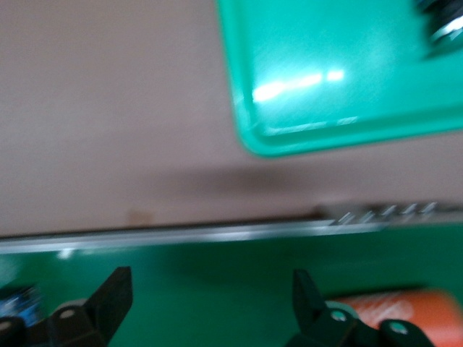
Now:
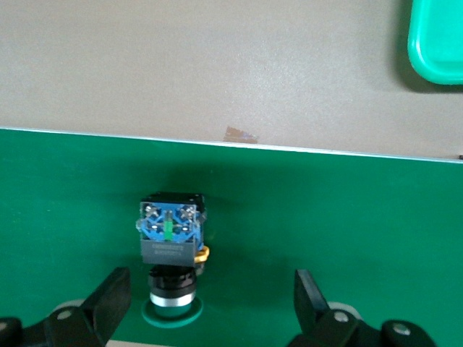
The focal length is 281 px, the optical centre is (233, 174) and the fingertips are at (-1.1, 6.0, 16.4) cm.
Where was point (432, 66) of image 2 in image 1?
[262, 141]
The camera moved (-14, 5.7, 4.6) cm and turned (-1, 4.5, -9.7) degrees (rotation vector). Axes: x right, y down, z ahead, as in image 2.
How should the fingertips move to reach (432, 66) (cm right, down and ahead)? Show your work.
In image 1: (262, 141)
Lens distortion: small
Corrected for the turn = (262, 141) rotated by (1, -4.5, 9.7) degrees = (245, 140)
Disparity in x = 245 - 432 = -187 px
Pixels from centre = 245 - 233 = 12 px
Depth = (focal length × move right - pixels from centre × move ahead) / disparity = (281 × (-14) - 12 × 4.6) / (-187) = (-3934 - 55.2) / (-187) = -3989.2 / (-187) = 21.3 cm
Right of the camera ≈ 15.3 cm
Down from the camera ≈ -8.3 cm
From the fingertips = (right, down, depth) - fingertips = (15.3, -8.3, 21.3) - (-1.1, 6.0, 16.4) = (16.4, -14.3, 4.9) cm
Between the fingers? no
